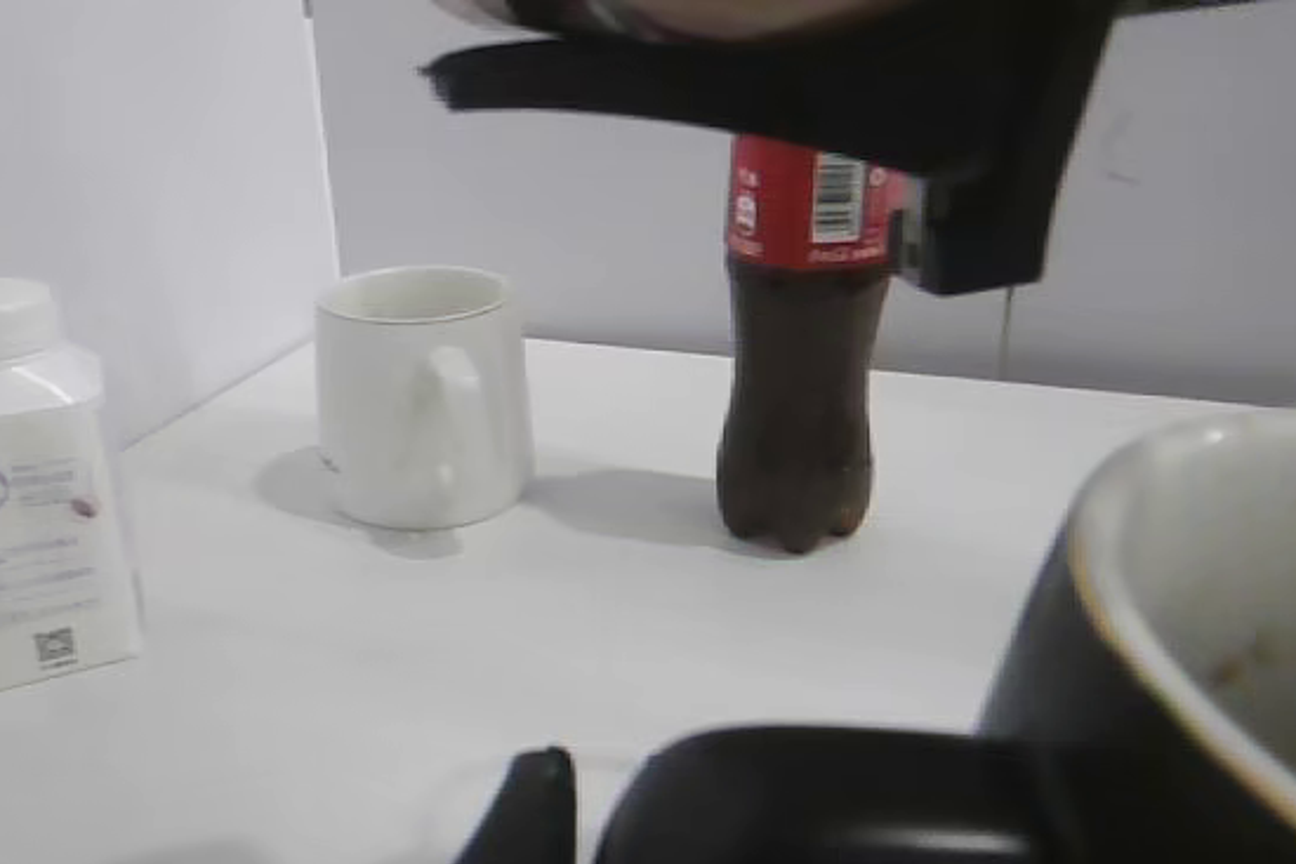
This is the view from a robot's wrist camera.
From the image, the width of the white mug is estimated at 3.3 in.
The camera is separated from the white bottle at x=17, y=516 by 14.2 in.
